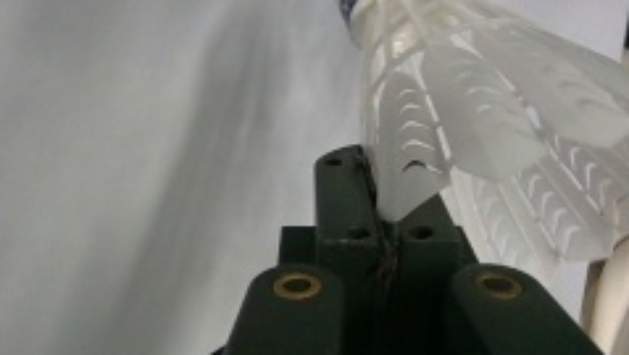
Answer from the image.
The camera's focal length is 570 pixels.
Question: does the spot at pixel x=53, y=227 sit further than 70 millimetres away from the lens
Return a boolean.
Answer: true

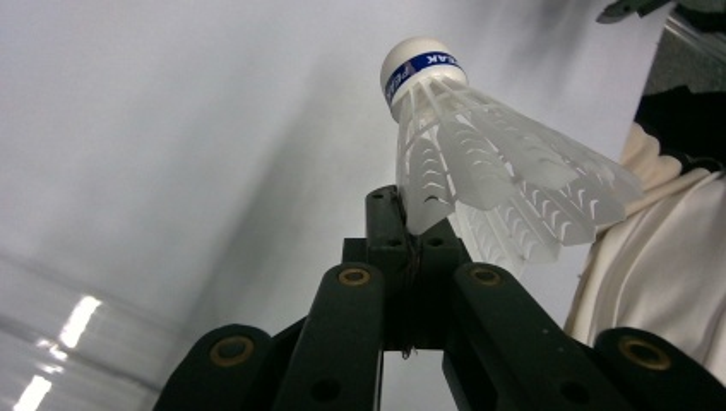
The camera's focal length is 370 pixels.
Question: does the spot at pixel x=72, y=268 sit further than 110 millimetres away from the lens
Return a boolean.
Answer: true

